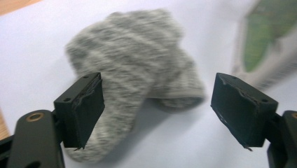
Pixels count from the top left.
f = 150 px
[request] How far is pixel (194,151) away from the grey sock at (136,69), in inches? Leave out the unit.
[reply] 4.6
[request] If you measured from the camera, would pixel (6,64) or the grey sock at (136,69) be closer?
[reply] grey sock at (136,69)
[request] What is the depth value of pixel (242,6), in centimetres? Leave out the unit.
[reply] 30.1
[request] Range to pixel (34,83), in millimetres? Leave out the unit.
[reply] 213
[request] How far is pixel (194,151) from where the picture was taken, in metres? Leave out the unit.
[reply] 0.175
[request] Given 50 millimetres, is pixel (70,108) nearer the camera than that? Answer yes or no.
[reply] no
